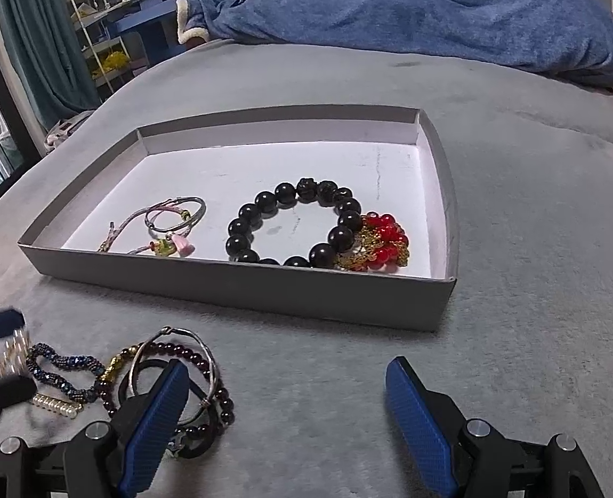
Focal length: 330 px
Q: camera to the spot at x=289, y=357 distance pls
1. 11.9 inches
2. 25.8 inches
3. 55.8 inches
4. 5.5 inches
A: 4. 5.5 inches
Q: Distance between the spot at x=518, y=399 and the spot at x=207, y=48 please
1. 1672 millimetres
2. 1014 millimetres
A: 2. 1014 millimetres
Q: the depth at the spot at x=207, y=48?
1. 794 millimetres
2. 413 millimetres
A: 1. 794 millimetres
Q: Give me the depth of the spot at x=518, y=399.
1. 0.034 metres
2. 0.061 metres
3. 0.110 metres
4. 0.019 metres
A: 3. 0.110 metres
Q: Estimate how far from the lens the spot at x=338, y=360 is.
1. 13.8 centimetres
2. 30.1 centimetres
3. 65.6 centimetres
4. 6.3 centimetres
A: 1. 13.8 centimetres
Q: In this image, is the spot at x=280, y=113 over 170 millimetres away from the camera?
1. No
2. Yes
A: 2. Yes
